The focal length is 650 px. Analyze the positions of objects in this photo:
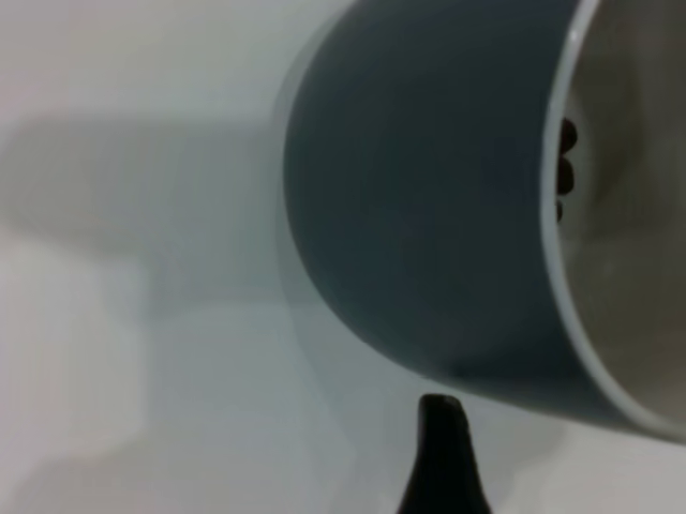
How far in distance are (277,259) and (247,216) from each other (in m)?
0.014

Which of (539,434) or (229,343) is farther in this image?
(539,434)

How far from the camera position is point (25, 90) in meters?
0.142

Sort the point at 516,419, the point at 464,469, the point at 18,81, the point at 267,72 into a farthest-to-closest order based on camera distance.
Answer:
the point at 516,419, the point at 267,72, the point at 18,81, the point at 464,469

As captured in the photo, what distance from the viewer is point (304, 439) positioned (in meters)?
0.179

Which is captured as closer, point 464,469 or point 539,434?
point 464,469

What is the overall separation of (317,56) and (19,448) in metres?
0.117

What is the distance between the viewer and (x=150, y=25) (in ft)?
0.495

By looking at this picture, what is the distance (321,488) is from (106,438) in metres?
0.060

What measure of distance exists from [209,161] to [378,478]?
102 millimetres

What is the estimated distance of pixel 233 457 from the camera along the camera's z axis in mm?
171

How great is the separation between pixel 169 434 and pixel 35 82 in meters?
0.088

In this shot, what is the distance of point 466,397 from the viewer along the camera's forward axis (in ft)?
0.657

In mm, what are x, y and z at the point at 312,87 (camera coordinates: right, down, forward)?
(-6, -43, 159)

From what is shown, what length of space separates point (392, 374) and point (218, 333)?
0.175 feet

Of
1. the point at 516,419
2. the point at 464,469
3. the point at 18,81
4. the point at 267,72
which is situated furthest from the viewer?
the point at 516,419

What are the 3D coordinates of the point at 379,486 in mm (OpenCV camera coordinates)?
(12, 65, 190)

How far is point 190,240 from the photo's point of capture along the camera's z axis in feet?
0.525

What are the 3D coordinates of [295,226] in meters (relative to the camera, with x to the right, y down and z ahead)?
(-0.011, -0.009, 0.166)

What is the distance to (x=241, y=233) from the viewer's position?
16.5cm

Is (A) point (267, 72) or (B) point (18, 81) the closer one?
(B) point (18, 81)

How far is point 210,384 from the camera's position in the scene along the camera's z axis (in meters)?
0.166

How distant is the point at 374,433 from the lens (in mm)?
188
